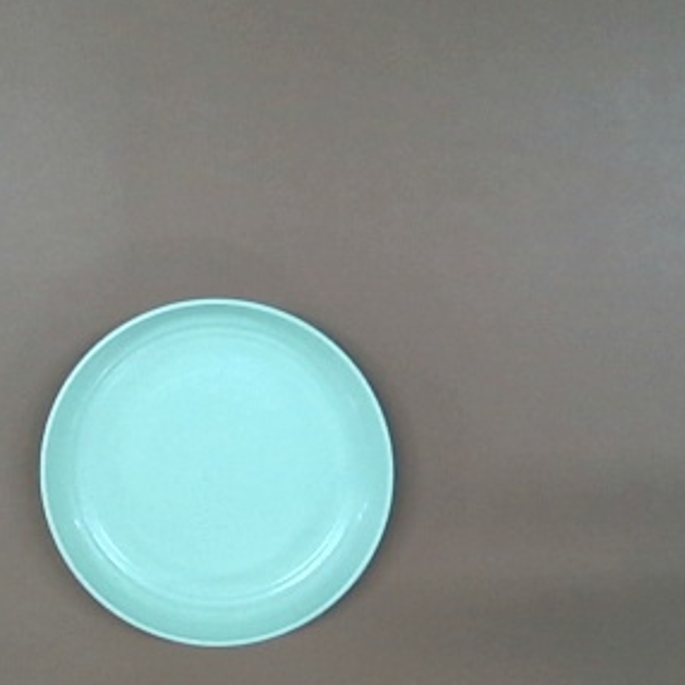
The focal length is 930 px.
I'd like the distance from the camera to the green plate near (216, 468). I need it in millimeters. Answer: 541 mm.
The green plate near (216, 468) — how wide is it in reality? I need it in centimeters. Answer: 19.8 cm.
